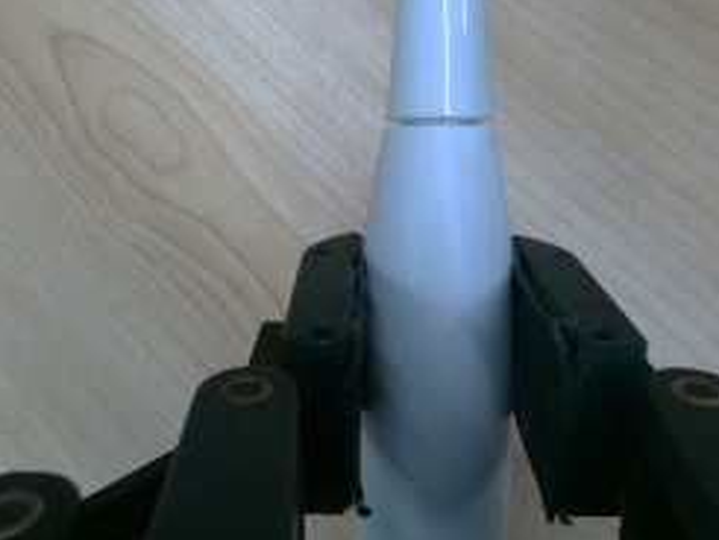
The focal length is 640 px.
### I want to know how far the spot at pixel (479, 333) is from the spot at pixel (347, 406). I need it in millimetres. No need to be exact. Number only.
25

### camera to the spot at pixel (541, 203) distance pls
I need it in millimetres. No need to be exact. Number only.
141

### Would the spot at pixel (42, 259) be more than 200 millimeters from the camera in this shot?
no

